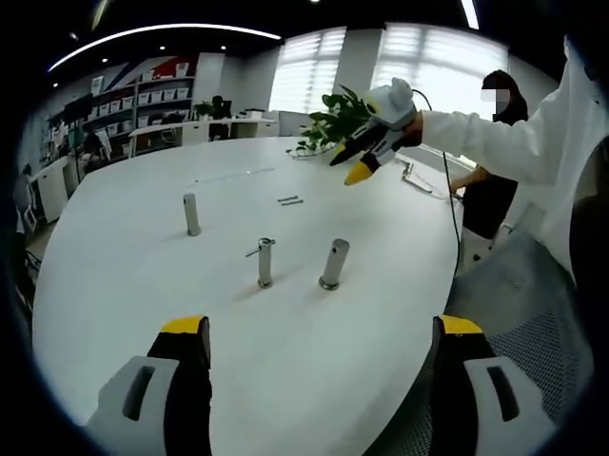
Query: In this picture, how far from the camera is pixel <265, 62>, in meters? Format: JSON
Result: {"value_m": 3.365}
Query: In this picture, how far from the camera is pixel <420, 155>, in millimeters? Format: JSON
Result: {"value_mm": 2096}
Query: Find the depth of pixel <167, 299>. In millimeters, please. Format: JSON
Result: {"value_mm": 177}
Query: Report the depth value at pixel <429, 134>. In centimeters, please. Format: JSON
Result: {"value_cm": 28.1}
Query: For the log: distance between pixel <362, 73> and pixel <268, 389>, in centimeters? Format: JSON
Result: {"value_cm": 316.4}
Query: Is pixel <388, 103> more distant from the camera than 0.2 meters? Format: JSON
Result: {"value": true}
